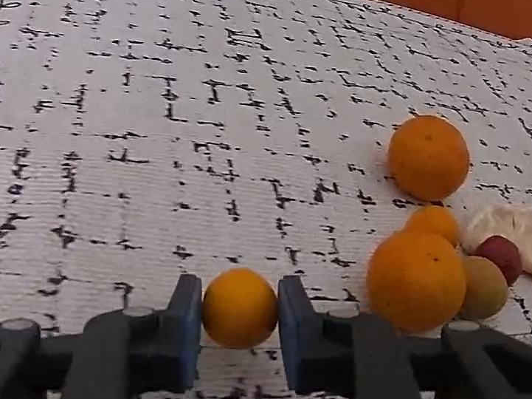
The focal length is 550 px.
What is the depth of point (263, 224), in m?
0.22
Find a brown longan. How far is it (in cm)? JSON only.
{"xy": [482, 287], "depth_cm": 20.1}
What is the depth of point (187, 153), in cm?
24.3
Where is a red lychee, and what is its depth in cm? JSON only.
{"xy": [498, 256], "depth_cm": 21.8}
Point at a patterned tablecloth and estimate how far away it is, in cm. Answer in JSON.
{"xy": [102, 123], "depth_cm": 24.6}
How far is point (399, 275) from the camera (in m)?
0.18
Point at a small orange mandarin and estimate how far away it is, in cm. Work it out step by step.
Position in the image: (240, 306)
Endpoints: (239, 268), (239, 349)
Span in the image = 349 - 268 = 81 px
Physical span ≈ 2.1 cm
Depth = focal length · physical span / span in the image = 550 · 2.1 / 81 = 14.3 cm
